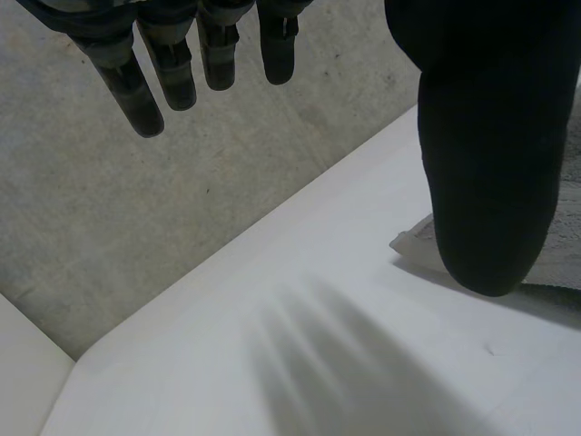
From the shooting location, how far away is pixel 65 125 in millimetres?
560

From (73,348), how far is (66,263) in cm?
15.2

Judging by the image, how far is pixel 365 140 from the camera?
71.6 cm

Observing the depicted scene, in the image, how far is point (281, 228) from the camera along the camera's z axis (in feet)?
1.79

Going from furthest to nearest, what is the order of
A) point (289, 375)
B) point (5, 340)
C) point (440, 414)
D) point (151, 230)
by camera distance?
1. point (151, 230)
2. point (5, 340)
3. point (289, 375)
4. point (440, 414)

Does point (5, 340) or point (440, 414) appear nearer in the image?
point (440, 414)

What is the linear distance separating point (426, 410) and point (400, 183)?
30.0 centimetres

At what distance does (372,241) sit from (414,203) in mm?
62

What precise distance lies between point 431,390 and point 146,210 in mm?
554

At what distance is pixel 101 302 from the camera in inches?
24.37

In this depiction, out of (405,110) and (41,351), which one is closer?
(41,351)

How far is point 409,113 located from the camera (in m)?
0.71

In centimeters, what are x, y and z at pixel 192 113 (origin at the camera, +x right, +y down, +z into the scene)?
(-17.0, -18.6, 61.3)

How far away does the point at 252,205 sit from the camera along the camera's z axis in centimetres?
67.2

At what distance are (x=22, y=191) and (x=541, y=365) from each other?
0.68m

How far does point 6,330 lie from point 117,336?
148 millimetres

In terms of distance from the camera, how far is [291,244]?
46.3 centimetres

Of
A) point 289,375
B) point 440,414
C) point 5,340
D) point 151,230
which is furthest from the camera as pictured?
point 151,230

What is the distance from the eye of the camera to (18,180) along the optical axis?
1.814 feet

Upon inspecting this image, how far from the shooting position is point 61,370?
1.826ft

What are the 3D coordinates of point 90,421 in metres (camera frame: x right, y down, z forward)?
(-0.211, 0.211, 0.371)

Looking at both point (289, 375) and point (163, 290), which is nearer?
point (289, 375)

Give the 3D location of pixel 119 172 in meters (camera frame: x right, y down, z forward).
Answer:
(-0.288, -0.082, 0.594)
